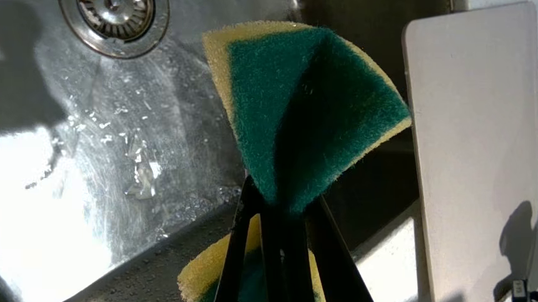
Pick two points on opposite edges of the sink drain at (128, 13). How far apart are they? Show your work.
Physical size ~ 11.1 cm
Endpoints: (63, 13), (168, 13)
Apparent size = 168 - 63 = 105 px
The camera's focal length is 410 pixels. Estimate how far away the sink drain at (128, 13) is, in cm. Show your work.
Depth = focal length * physical size / apparent size = 410 * 11.1 / 105 = 43.3 cm
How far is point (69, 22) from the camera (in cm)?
40.3
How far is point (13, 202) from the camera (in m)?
0.394
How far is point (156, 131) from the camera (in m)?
0.465
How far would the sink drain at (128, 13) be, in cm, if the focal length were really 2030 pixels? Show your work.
Depth = focal length * physical size / apparent size = 2030 * 11.1 / 105 = 214.6 cm
